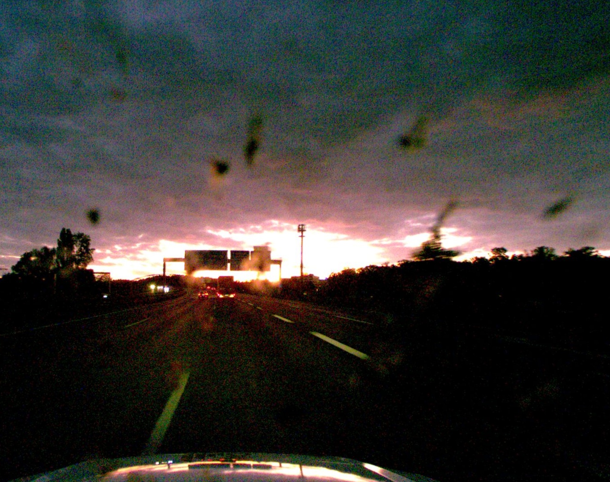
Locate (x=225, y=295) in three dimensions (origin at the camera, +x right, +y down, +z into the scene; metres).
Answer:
(-12.99, 8.80, 70.04)

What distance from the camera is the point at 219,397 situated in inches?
231

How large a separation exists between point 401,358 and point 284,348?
2918mm

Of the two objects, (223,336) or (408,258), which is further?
(408,258)

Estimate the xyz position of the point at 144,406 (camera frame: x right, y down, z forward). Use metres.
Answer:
(-2.09, 2.15, 5.26)

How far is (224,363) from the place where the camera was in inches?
345

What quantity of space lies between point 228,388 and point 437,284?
3283 cm

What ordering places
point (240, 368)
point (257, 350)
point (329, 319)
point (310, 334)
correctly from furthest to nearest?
1. point (329, 319)
2. point (310, 334)
3. point (257, 350)
4. point (240, 368)

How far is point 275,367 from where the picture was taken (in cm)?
845

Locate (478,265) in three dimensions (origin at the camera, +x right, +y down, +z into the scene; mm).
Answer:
(12601, 2028, 36432)

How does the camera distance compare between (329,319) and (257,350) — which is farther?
(329,319)

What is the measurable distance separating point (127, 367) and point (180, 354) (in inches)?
77.9

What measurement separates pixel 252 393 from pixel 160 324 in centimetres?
1393

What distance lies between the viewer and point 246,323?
19.4 meters

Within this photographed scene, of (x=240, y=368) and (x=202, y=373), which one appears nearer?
(x=202, y=373)

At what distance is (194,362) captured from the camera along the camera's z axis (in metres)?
8.87

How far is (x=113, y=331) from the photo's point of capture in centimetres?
1550

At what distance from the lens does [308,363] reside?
898 cm

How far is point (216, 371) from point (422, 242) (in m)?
32.2

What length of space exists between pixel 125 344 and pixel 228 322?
871cm

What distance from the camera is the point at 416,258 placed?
38333mm

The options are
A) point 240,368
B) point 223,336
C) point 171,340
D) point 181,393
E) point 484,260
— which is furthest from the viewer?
point 484,260

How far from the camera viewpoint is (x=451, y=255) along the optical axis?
37354mm
